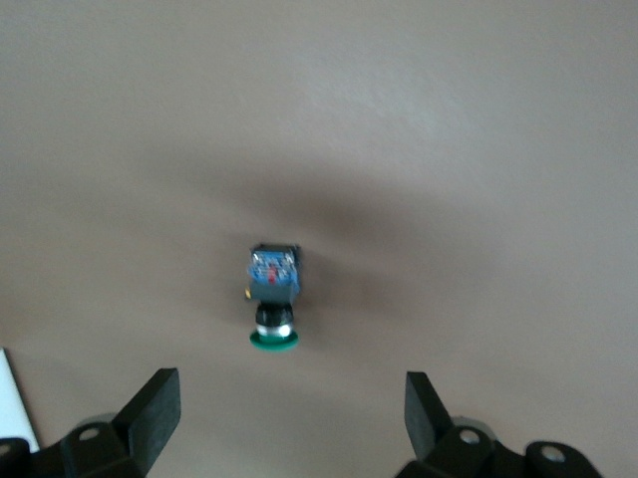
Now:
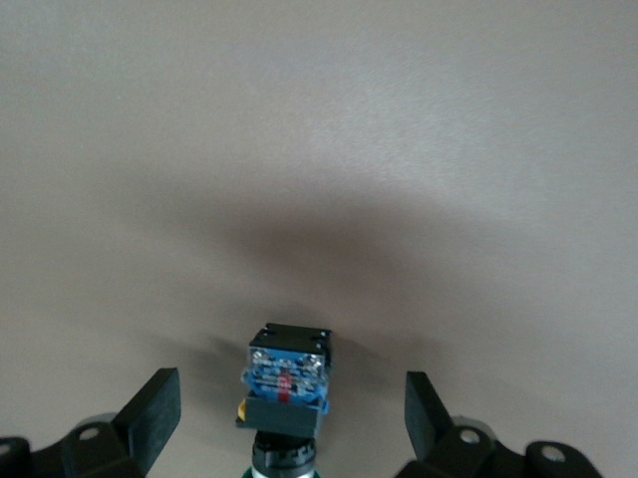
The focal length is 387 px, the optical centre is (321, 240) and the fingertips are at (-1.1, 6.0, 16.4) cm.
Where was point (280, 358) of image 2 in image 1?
[268, 258]
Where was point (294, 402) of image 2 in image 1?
[278, 284]
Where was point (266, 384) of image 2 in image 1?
[261, 274]
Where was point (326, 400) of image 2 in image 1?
[296, 282]
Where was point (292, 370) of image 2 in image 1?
[276, 265]
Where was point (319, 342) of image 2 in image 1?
[291, 249]
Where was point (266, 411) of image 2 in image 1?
[262, 289]
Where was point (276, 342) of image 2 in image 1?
[266, 249]
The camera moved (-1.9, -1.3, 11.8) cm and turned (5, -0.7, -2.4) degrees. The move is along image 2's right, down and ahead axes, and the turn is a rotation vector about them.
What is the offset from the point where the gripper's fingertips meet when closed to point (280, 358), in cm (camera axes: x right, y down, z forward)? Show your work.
Match in image 1: (268, 258)
Lens distortion: small
Without the rotation = (268, 258) rotated by (-5, 0.7, 2.4) degrees = (271, 290)
Parallax in y = 290 - 358 = -68 px
Pixels from centre = 290 - 240 = 50 px
Depth = (focal length * move down - pixels from centre * move ahead) / parallax = (387 * (-1.3) - 50 * 11.8) / (-68) = (-503.1 - 590) / (-68) = -1093.1 / (-68) = 16.1 cm
Right of the camera = (x - centre x) * depth / focal length = (280 - 321) * 16.1 / 387 = -1.7 cm
Down from the camera = (y - centre y) * depth / focal length = (358 - 240) * 16.1 / 387 = 4.9 cm
Offset = (right, down, depth) - fingertips = (-1.7, 4.9, 16.1) - (-1.1, 6.0, 16.4) = (-0.6, -1.1, -0.3) cm
Between the fingers? maybe
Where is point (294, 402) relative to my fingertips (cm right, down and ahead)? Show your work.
Match in image 1: (278, 284)
Lens distortion: small
Without the rotation = (278, 284) rotated by (-5, 0.7, 2.4) degrees = (280, 317)
Parallax in y = 317 - 402 = -85 px
Pixels from centre = 317 - 240 = 77 px
Depth = (focal length * move down - pixels from centre * move ahead) / parallax = (387 * (-1.3) - 77 * 11.8) / (-85) = (-503.1 - 908.6) / (-85) = -1411.7 / (-85) = 16.6 cm
Right of the camera = (x - centre x) * depth / focal length = (294 - 321) * 16.6 / 387 = -1.2 cm
Down from the camera = (y - centre y) * depth / focal length = (402 - 240) * 16.6 / 387 = 6.9 cm
Offset = (right, down, depth) - fingertips = (-1.2, 6.9, 16.6) - (-1.1, 6.0, 16.4) = (-0.1, 0.9, 0.2) cm
Between the fingers? maybe
